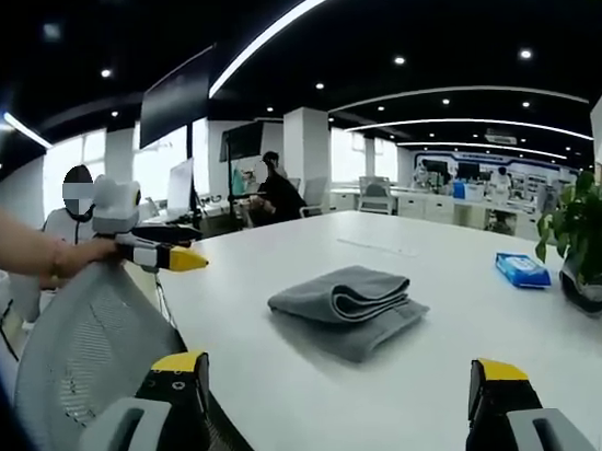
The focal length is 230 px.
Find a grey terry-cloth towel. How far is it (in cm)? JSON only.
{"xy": [354, 293], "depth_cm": 29.8}
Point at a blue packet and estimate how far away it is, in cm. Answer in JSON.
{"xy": [521, 270], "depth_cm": 40.3}
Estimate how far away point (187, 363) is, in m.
0.080
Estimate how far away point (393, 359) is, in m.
0.254
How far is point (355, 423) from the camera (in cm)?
17.0
